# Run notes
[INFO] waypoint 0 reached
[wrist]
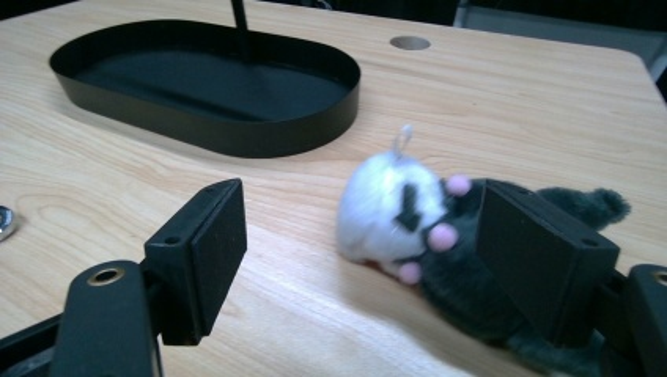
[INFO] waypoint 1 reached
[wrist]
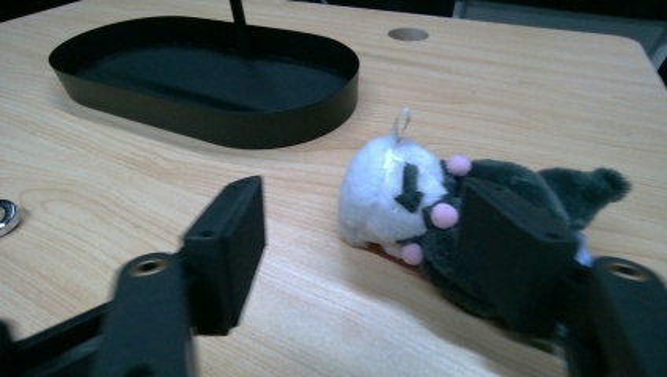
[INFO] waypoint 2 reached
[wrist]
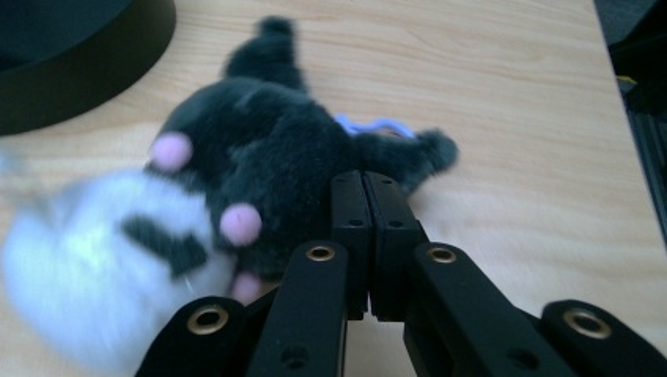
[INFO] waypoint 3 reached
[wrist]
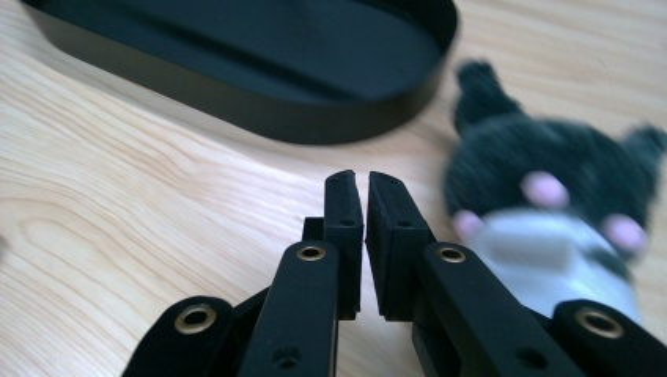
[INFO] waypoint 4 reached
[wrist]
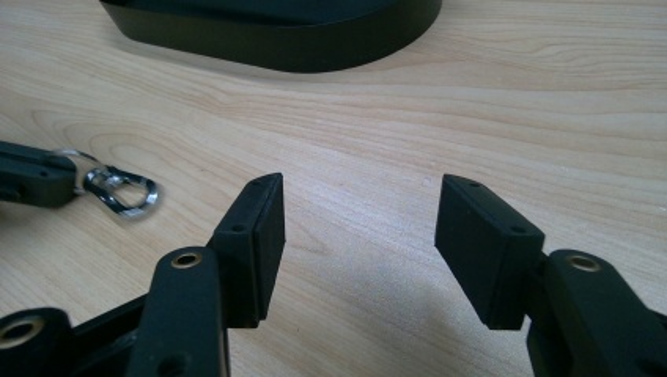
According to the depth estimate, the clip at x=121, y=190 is 178 mm from the camera.
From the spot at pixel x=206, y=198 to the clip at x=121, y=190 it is 52 mm.
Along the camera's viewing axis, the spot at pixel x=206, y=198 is 164 mm out.
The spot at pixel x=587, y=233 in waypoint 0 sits 69 mm from the camera.
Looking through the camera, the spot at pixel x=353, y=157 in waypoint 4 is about 163 mm away.
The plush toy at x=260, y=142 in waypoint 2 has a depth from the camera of 108 mm.
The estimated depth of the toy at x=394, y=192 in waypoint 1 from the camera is 142 mm.
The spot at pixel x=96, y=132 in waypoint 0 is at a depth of 269 mm.
